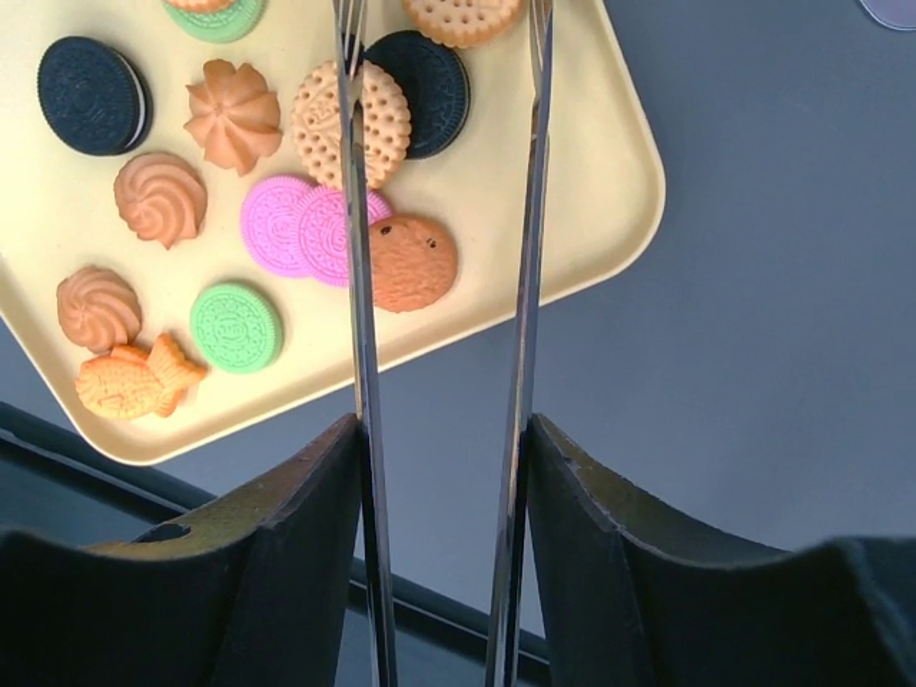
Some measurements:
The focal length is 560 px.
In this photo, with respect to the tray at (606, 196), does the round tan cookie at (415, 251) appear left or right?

Left

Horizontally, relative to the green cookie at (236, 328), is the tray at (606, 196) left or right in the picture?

Right

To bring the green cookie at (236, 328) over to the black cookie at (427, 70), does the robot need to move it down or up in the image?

Up

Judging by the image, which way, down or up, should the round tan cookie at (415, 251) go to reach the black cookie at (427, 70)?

Up

